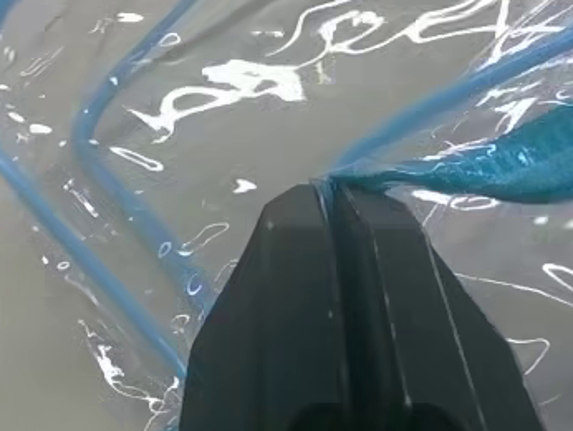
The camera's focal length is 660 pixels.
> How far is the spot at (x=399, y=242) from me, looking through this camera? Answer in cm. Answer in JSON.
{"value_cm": 7.5}
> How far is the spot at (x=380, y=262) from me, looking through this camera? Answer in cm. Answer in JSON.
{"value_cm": 7.2}
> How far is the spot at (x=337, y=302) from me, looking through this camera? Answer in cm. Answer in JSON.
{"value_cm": 6.8}
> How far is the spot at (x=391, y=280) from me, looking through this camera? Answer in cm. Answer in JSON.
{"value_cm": 7.0}
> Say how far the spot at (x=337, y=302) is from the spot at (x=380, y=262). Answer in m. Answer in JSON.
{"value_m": 0.007}
